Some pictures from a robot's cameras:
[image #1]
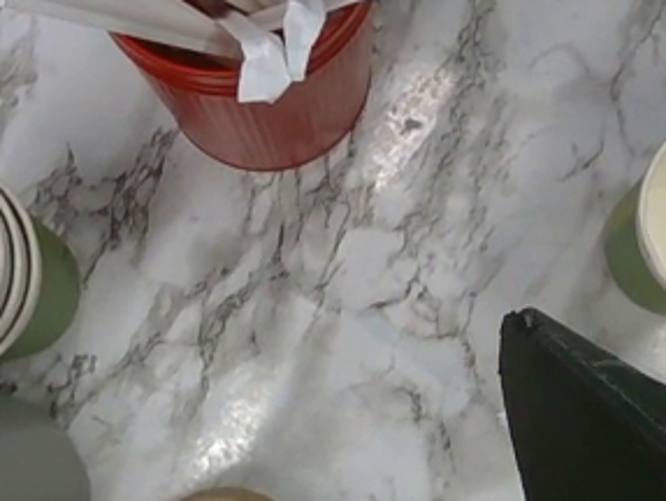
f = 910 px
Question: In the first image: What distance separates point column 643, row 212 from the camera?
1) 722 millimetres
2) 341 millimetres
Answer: 2)

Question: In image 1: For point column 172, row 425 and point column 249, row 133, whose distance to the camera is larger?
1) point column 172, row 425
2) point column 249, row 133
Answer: 1)

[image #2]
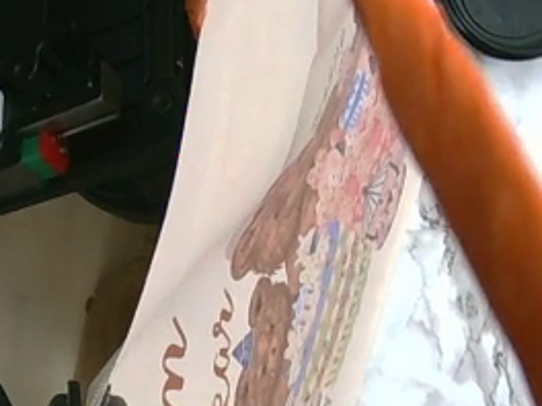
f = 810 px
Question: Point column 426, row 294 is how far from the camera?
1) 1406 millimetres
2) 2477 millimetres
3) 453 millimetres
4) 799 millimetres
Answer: 3)

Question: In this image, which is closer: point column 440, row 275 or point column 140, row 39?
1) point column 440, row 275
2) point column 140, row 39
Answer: 2)

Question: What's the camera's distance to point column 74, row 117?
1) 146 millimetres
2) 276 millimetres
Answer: 1)

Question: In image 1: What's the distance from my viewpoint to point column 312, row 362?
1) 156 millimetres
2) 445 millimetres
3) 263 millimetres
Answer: 2)

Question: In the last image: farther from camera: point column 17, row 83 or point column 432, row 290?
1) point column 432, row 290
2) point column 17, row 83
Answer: 1)

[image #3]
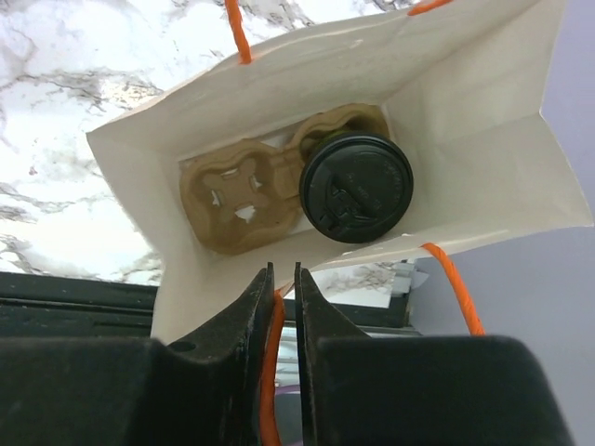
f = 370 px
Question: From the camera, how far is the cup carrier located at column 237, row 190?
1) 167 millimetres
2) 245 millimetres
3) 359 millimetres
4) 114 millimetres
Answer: 3)

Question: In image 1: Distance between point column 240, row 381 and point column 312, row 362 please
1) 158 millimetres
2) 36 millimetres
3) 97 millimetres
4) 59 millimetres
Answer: 2)

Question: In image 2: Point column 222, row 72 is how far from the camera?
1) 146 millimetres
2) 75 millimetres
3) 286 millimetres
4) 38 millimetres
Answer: 1)

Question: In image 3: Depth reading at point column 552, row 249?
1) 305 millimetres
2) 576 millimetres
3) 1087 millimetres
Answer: 1)

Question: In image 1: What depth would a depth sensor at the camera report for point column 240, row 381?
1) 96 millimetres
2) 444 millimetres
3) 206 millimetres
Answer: 2)

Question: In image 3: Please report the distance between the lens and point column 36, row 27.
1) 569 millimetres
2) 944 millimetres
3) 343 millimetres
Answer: 3)

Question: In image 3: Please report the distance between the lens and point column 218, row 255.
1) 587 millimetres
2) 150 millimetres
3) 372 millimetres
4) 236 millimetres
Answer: 3)

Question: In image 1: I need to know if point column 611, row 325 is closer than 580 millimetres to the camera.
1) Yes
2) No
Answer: 1)

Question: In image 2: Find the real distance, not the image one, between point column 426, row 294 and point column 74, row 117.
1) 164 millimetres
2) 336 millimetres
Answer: 2)

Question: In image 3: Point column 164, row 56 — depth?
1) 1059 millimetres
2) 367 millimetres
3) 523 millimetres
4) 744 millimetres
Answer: 2)

